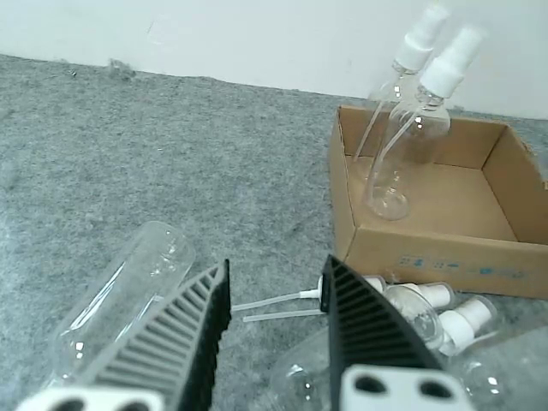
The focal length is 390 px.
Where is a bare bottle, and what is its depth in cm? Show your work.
Pixel: (128, 288)
Edges: (51, 373), (181, 232)
Size in the image = √((181 − 51)² + (373 − 232)²) = 192 px
Actual size ≈ 11.7 cm
Distance = focal length × actual size / size in the image = 390 × 11.7 / 192 = 23.8 cm
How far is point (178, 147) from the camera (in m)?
0.36
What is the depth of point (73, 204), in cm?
30.2
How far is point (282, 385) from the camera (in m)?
0.22
